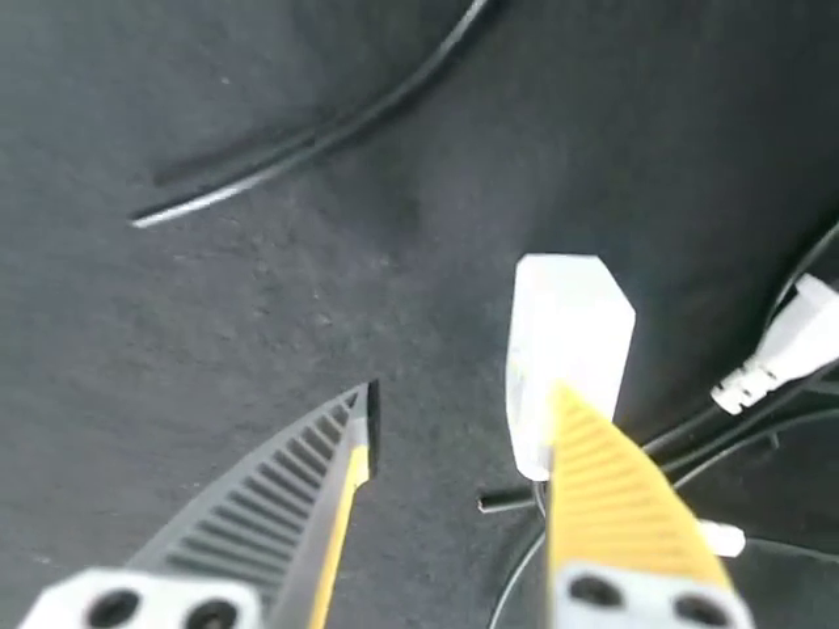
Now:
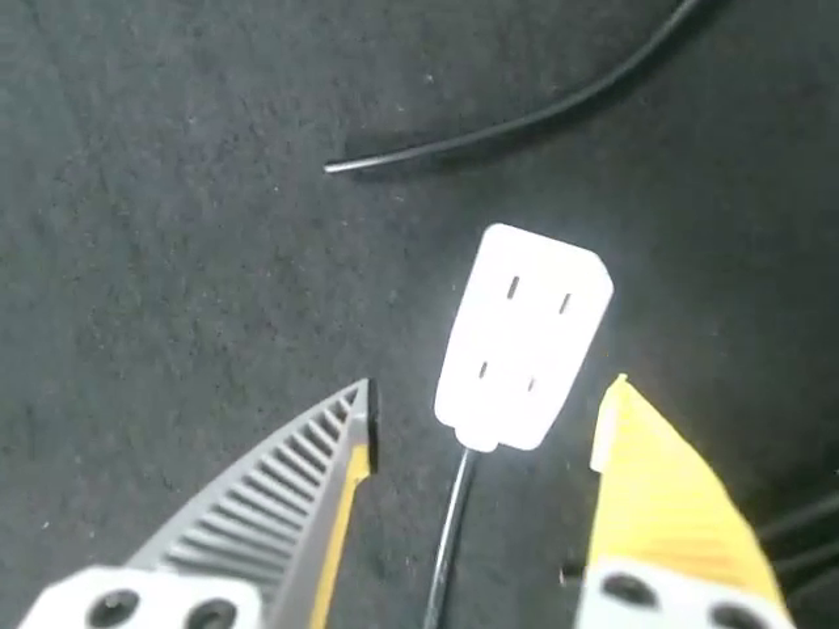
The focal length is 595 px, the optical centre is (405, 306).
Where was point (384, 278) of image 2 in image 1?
[246, 303]
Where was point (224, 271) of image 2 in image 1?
[73, 327]
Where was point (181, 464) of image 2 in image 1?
[106, 492]
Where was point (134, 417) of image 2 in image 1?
[42, 465]
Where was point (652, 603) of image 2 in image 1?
on the gripper
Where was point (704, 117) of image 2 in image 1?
[551, 79]
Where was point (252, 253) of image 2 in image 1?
[95, 304]
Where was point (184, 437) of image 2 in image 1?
[98, 472]
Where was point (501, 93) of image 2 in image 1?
[317, 90]
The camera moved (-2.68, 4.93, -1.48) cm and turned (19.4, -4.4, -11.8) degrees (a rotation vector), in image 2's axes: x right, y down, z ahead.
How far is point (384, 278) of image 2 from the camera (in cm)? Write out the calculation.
Same point in image 1: (246, 303)
Lens distortion: small
Without the rotation = (246, 303) rotated by (-19.4, 4.4, 11.8) degrees = (271, 479)
Disparity in y = 479 − 278 = 201 px
Pixels from centre = 479 − 306 = 173 px
Depth = (focal length × move down − pixels from centre × move ahead) / disparity = (595 × 4.93 − 173 × (-1.48)) / 201 = (2933.35 − (-256.04)) / 201 = 3189.39 / 201 = 15.9 cm
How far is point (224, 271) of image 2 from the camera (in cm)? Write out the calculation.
Same point in image 1: (73, 327)
Lens distortion: small
Without the rotation = (73, 327) rotated by (-19.4, 4.4, 11.8) degrees = (97, 465)
Disparity in y = 465 − 271 = 194 px
Pixels from centre = 465 − 306 = 159 px
Depth = (focal length × move down − pixels from centre × move ahead) / disparity = (595 × 4.93 − 159 × (-1.48)) / 194 = (2933.35 − (-235.32)) / 194 = 3168.67 / 194 = 16.3 cm
